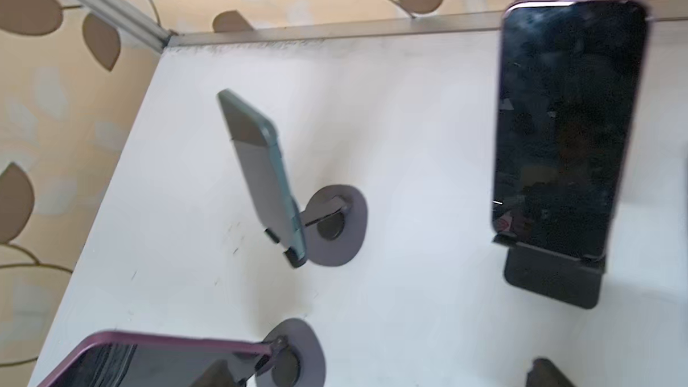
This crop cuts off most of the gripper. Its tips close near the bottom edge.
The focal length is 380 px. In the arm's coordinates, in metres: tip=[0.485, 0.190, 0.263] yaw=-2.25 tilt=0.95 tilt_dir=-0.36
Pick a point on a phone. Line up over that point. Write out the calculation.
Phone: at (568, 127)
Where the gripper would land: (508, 352)
Gap right in the picture ≈ 0.064 m
Gap up in the picture ≈ 0.108 m
Picture right, in the arm's axes = (cos(yaw), sin(yaw)) = (cos(-2.25), sin(-2.25)) = (-0.628, -0.778)
Picture up, in the arm's axes = (-sin(yaw), cos(yaw)) = (0.778, -0.628)
Move = gap right × picture right + gap up × picture up = 0.064 × (-0.628, -0.778) + 0.108 × (0.778, -0.628) = (0.044, -0.118) m
Target = tip + move = (0.485, 0.190) + (0.044, -0.118) = (0.529, 0.072) m
Length of the move = √(0.044² + (-0.118)²) = 0.126 m
Already lined up (within 0.02 m)? 0.126 ≥ 0.02, so no
